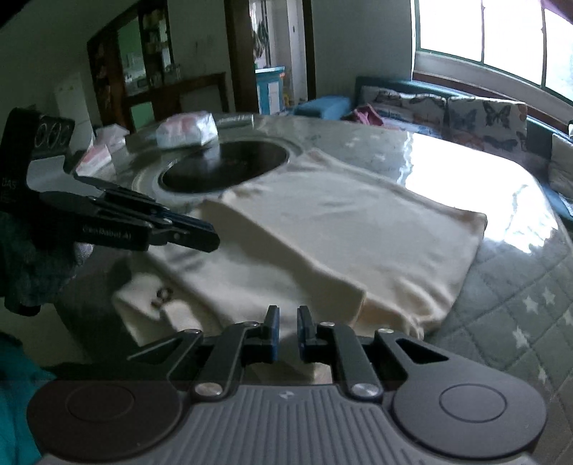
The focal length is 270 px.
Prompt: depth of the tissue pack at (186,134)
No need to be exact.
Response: Close to 52 cm.

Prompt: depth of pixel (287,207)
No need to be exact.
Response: Close to 31 cm.

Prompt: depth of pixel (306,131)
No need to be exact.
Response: Close to 58 cm.

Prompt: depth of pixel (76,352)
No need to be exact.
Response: Close to 17 cm.

